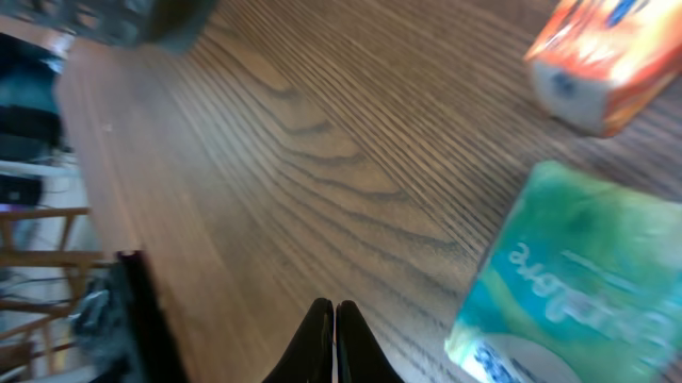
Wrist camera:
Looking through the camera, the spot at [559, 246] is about 9.8 centimeters away.
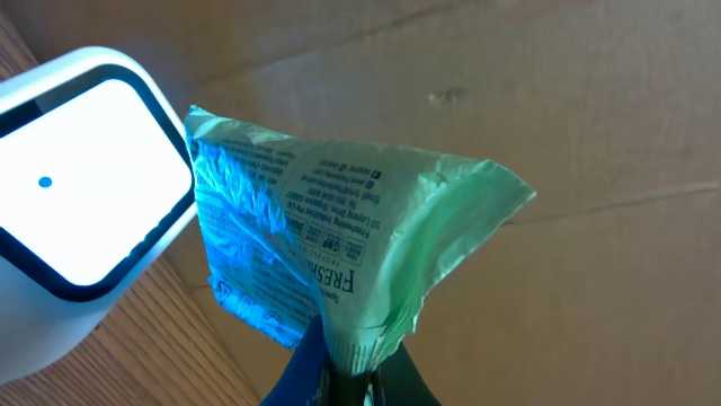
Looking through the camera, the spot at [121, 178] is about 14.9 centimeters away.
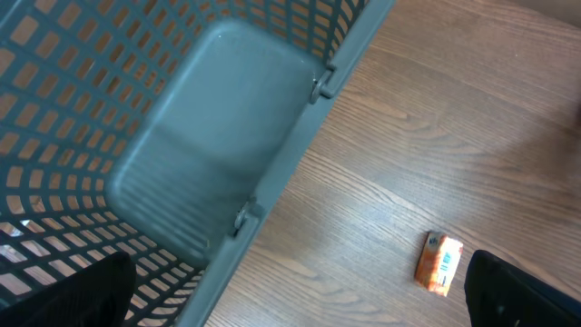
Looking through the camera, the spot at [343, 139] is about 46.5 centimeters away.
